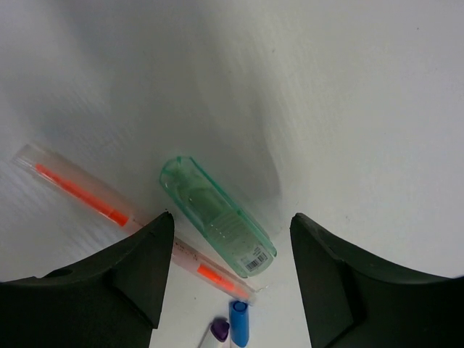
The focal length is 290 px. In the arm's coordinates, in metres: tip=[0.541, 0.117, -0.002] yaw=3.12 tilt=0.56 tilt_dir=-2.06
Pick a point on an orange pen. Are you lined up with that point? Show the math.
Orange pen: pixel (48, 166)
Where the gripper would land: (231, 218)
Error right in the picture ≈ -0.082 m
Error up in the picture ≈ 0.033 m
Picture right, in the arm's axes = (cos(yaw), sin(yaw)) = (cos(3.12), sin(3.12)) = (-1.000, 0.022)
Picture up, in the arm's axes = (-sin(yaw), cos(yaw)) = (-0.022, -1.000)
Move = error right × picture right + error up × picture up = -0.082 × (-1.000, 0.022) + 0.033 × (-0.022, -1.000) = (0.081, -0.035) m
New position = tip + move = (0.541, 0.117) + (0.081, -0.035) = (0.622, 0.082) m
Length of the move = √(0.081² + (-0.035)²) = 0.088 m
Lined up (within 0.02 m)? 0.088 ≥ 0.02, so no
